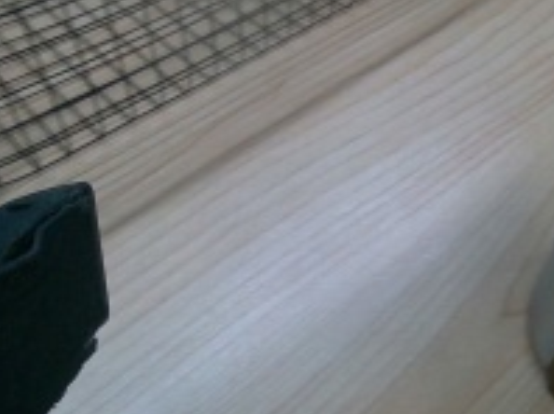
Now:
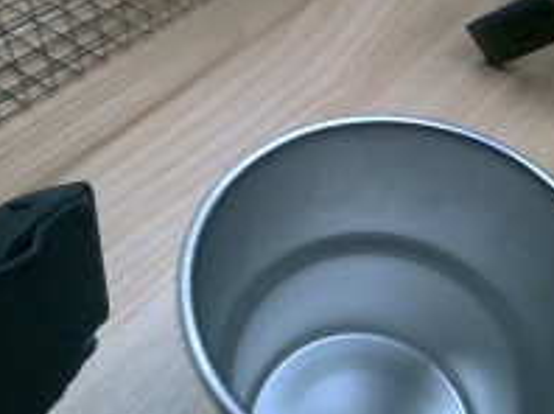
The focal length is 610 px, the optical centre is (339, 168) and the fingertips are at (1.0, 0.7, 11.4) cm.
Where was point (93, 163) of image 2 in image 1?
[369, 82]
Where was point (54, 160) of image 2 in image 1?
[334, 77]
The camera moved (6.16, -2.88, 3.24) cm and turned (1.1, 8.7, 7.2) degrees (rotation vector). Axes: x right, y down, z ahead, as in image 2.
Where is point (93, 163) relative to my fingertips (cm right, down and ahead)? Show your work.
Match in image 1: (369, 82)
Lens distortion: small
Without the rotation = (369, 82) rotated by (-1.1, -8.7, -7.2) degrees = (266, 96)
Parallax in x = 266 - 93 = 173 px
Pixels from centre = 266 - 339 = -73 px
Depth = (focal length × move right - pixels from centre × move ahead) / parallax = (610 × 6.16 - (-73) × 3.24) / 173 = (3757.6 - (-236.52)) / 173 = 3994.12 / 173 = 23.1 cm
Right of the camera = (x - centre x) × depth / focal length = (93 - 339) × 23.1 / 610 = -9.3 cm
Down from the camera = (y - centre y) × depth / focal length = (163 - 168) × 23.1 / 610 = -0.2 cm
Offset = (right, down, depth) - fingertips = (-9.3, -0.2, 23.1) - (1.0, 0.7, 11.4) = (-10.3, -0.9, 11.7) cm
If I closed now, would that point be between the fingertips? no
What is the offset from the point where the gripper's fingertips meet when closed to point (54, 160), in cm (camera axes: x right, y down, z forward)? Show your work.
Match in image 1: (334, 77)
Lens distortion: small
Without the rotation = (334, 77) rotated by (-1.1, -8.7, -7.2) degrees = (230, 95)
Parallax in x = 230 - 54 = 176 px
Pixels from centre = 230 - 339 = -109 px
Depth = (focal length × move right - pixels from centre × move ahead) / parallax = (610 × 6.16 - (-109) × 3.24) / 176 = (3757.6 - (-353.16)) / 176 = 4110.76 / 176 = 23.4 cm
Right of the camera = (x - centre x) × depth / focal length = (54 - 339) × 23.4 / 610 = -10.9 cm
Down from the camera = (y - centre y) × depth / focal length = (160 - 168) × 23.4 / 610 = -0.3 cm
Offset = (right, down, depth) - fingertips = (-10.9, -0.3, 23.4) - (1.0, 0.7, 11.4) = (-11.9, -1.0, 12.0) cm
If I closed now, would that point be between the fingertips? no
